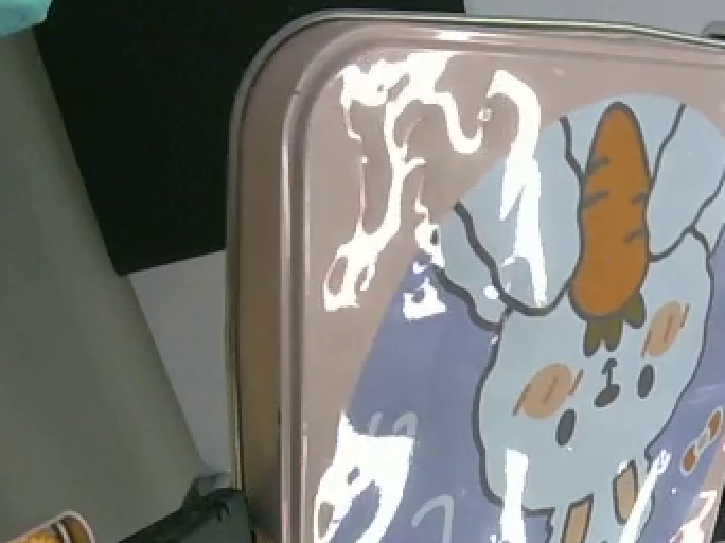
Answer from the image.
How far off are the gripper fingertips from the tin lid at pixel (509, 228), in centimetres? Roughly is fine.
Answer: Around 6 centimetres to the tin lid at pixel (509, 228).
